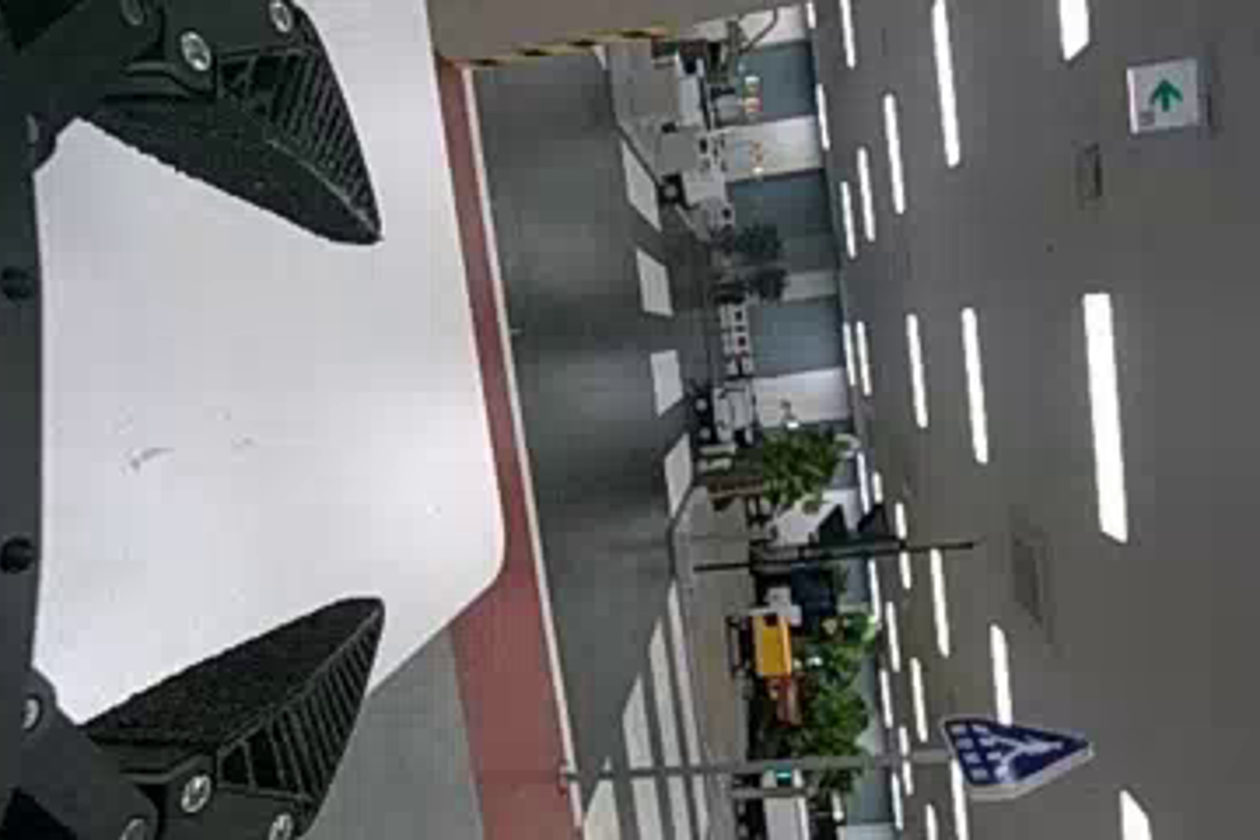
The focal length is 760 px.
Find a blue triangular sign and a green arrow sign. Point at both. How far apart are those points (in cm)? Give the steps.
Blue triangular sign: at (1016, 757), depth ≈ 271.2 cm
Green arrow sign: at (1163, 96), depth ≈ 268.3 cm
Difference in the image plane ≈ 242.5 cm
Depth difference = 271.2 - 268.3 = 2.9 cm
Distance = √(difference in the image plane² + depth difference²) = √(242.5² + 2.9²) = 242.5 cm
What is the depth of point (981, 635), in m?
7.00
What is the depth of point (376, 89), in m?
0.47
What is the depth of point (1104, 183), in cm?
361.3
